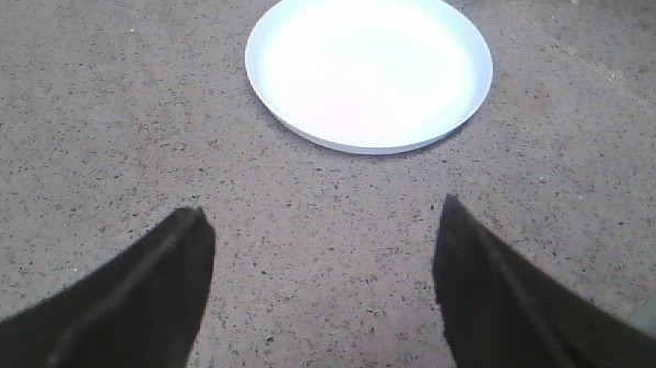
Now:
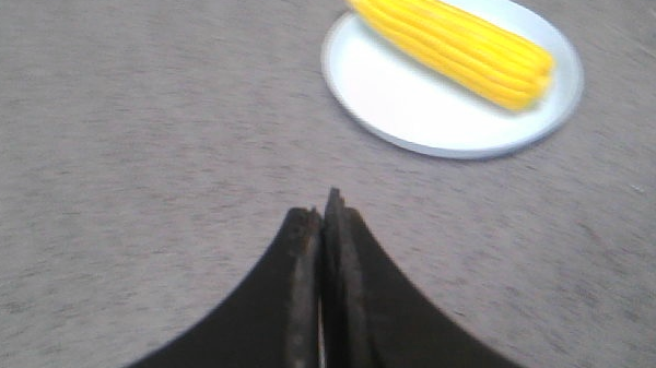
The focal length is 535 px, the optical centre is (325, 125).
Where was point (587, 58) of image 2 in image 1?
[502, 51]
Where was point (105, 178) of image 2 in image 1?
[6, 185]
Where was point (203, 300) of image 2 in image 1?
hidden
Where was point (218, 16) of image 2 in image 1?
[133, 8]
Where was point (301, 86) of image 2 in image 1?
[220, 83]
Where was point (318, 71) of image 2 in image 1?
[238, 66]
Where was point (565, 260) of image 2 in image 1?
hidden
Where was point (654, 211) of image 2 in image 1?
[558, 202]
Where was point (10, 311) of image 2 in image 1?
out of view
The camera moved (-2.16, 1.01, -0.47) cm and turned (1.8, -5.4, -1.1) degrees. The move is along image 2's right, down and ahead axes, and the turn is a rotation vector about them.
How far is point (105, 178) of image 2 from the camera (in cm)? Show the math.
In image 1: (6, 185)
Lens distortion: small
With the camera's turn undone = (6, 185) rotated by (-1.8, 5.4, 1.1) degrees = (69, 193)
Shift in x = 69 - 105 = -36 px
Pixels from centre = 69 - 325 = -256 px
Depth = (focal length * move right - pixels from centre * move ahead) / shift = (535 * (-2.16) - (-256) * (-0.47)) / (-36) = (-1155.6 - 120.32) / (-36) = -1275.92 / (-36) = 35.4 cm
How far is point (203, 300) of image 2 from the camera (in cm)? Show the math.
In image 1: hidden, so can't triangulate
Depth: about 29.9 cm
